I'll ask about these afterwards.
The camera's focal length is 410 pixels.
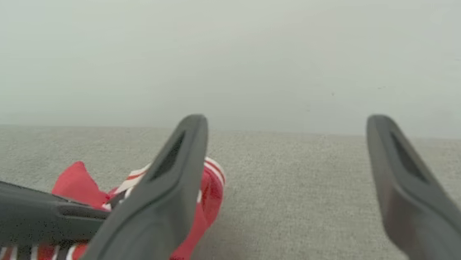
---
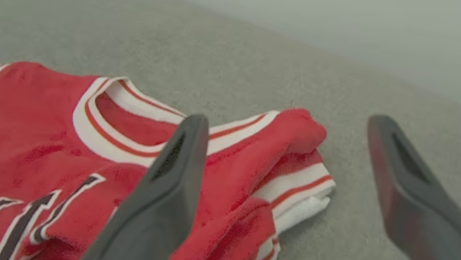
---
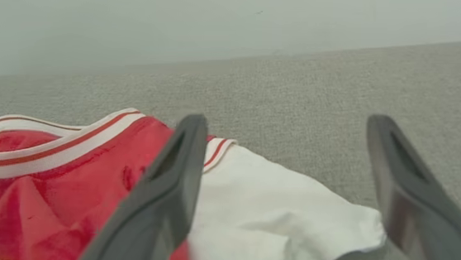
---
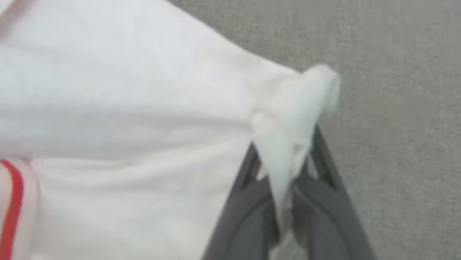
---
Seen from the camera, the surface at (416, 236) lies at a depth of 19.6 centimeters.
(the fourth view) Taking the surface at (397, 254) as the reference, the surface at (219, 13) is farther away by 3.2 centimeters.
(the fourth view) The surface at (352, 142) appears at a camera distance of 20.7 centimeters.
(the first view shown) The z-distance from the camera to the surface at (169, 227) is 8.6 centimeters.
